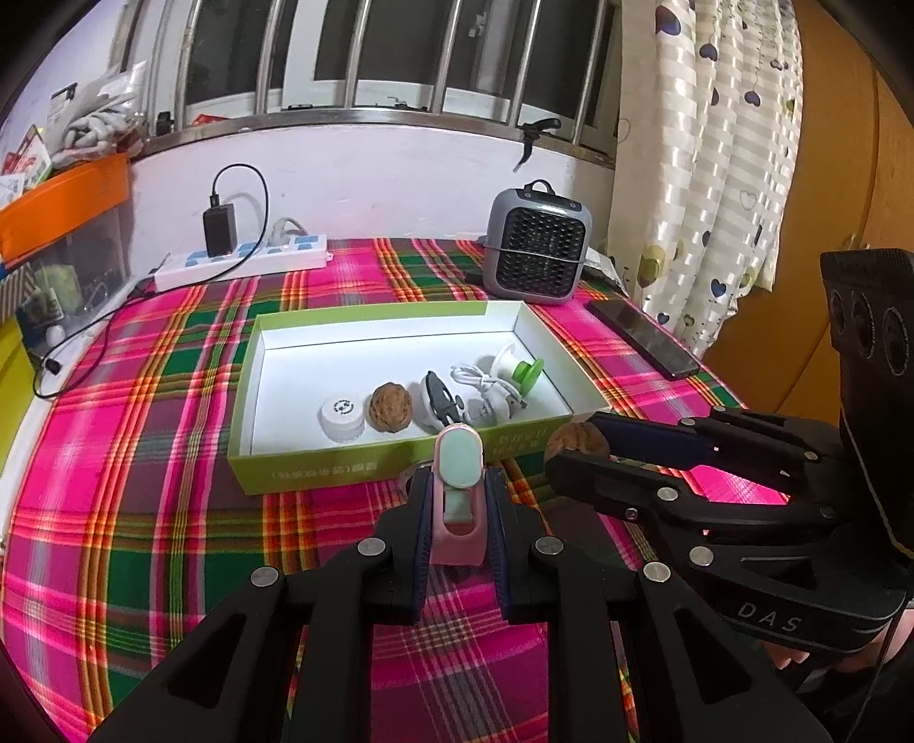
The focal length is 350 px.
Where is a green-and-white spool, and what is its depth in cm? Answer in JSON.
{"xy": [522, 368], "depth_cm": 25.7}
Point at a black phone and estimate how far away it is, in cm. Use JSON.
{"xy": [642, 338], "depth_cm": 37.7}
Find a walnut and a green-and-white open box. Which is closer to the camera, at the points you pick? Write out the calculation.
Walnut: at (391, 407), depth ≈ 20.7 cm
Green-and-white open box: at (320, 477), depth ≈ 17.5 cm
Depths: 17.5 < 20.7
Closer: green-and-white open box
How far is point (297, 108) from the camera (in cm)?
35.1
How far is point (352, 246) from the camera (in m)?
0.484
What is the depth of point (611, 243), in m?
0.545
